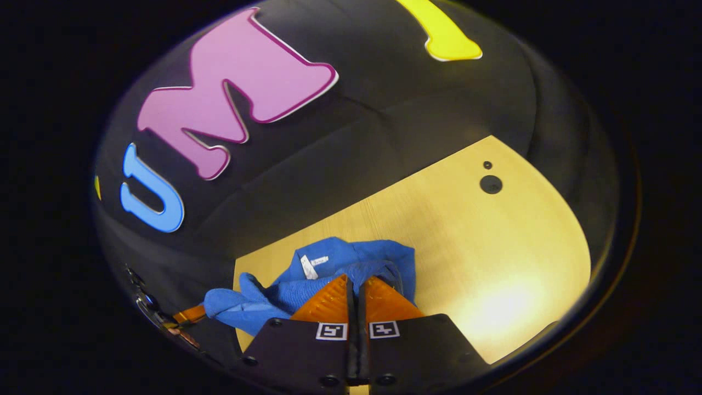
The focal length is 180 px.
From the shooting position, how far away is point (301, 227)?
527mm

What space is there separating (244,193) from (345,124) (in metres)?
0.279

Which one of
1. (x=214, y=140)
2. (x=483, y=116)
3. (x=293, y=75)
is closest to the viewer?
(x=293, y=75)

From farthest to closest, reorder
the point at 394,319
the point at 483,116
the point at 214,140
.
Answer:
the point at 483,116 > the point at 214,140 > the point at 394,319

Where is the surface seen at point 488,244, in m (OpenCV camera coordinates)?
(0.252, 0.090, 0.244)

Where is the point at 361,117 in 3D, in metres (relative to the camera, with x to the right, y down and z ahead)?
(0.015, -0.159, 0.258)

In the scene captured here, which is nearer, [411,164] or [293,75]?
[293,75]

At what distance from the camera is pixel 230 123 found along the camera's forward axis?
0.670ft

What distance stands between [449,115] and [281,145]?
0.331 meters

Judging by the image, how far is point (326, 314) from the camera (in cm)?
7.8

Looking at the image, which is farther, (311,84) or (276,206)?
(276,206)

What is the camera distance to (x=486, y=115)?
270 millimetres

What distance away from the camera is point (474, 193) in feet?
1.032

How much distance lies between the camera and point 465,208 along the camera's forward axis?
1.019ft

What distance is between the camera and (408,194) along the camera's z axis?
0.407 meters

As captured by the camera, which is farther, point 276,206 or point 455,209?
point 276,206

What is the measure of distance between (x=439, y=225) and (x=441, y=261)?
0.085m

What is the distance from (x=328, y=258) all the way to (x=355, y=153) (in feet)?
0.933

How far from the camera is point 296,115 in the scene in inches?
9.11

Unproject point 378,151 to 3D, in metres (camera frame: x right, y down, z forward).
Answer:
(0.051, -0.115, 0.333)

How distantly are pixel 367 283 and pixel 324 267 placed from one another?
0.316m

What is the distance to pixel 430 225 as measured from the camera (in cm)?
33.5

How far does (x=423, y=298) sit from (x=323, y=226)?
340mm
